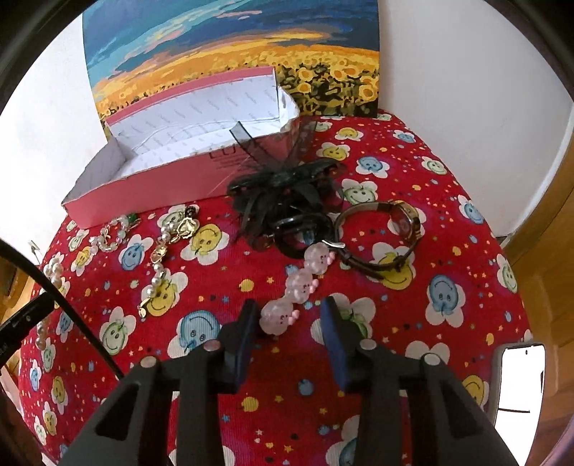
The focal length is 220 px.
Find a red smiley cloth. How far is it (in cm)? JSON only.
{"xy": [453, 303], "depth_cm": 11.4}
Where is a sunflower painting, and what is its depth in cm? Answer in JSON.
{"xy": [333, 75], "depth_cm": 24.3}
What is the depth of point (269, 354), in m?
0.109
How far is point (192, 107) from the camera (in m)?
0.243
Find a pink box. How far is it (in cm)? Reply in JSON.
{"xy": [172, 151], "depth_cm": 25.8}
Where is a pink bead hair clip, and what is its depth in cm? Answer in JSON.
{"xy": [278, 314], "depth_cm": 11.7}
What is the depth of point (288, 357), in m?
0.108
